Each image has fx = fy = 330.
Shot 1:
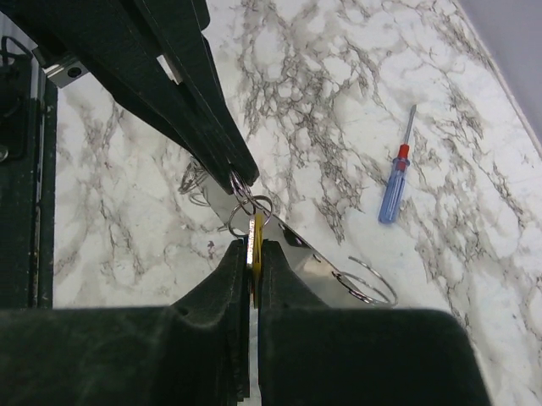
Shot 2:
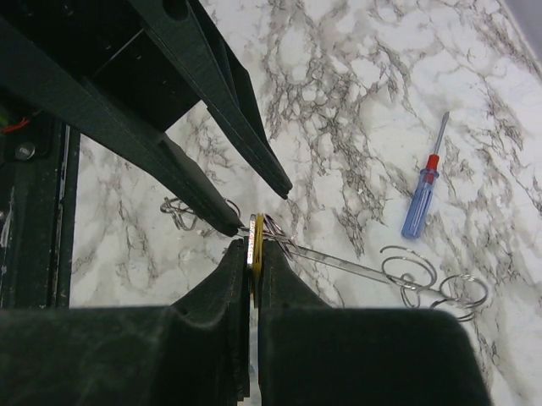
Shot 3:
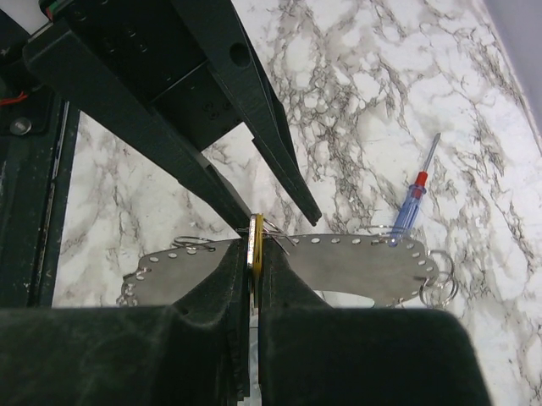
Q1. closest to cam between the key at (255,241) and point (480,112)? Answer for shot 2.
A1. key at (255,241)

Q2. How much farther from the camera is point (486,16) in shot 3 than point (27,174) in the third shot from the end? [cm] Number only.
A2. 11.4

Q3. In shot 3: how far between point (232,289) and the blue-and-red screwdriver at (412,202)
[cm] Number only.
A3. 41.8

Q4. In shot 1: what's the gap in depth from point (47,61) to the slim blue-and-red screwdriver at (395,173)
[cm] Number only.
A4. 31.7

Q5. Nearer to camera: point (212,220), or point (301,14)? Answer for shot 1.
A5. point (212,220)

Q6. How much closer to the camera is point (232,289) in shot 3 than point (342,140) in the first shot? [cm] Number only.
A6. 40.8

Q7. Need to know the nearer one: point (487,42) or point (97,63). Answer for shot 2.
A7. point (97,63)

